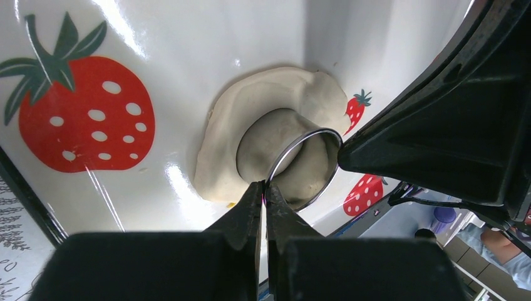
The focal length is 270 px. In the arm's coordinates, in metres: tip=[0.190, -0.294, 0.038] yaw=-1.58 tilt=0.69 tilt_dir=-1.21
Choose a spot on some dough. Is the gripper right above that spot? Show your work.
Dough: pixel (295, 89)
Going straight down, the gripper lands at: (247, 172)
Gap right in the image ≈ 0.041 m
Gap up in the image ≈ 0.039 m
Image right, in the arm's axes = (cos(yaw), sin(yaw)) = (cos(-1.58), sin(-1.58)) = (-0.009, -1.000)
Image up, in the arm's axes = (-sin(yaw), cos(yaw)) = (1.000, -0.009)
Move = gap right · image right + gap up · image up = 0.041 · (-0.009, -1.000) + 0.039 · (1.000, -0.009) = (0.039, -0.041) m
New position = tip + move = (0.190, -0.294) + (0.039, -0.041) = (0.229, -0.335) m
Length of the move = √(0.039² + (-0.041)²) = 0.057 m
Lined up (within 0.02 m)? 0.057 ≥ 0.02, so no
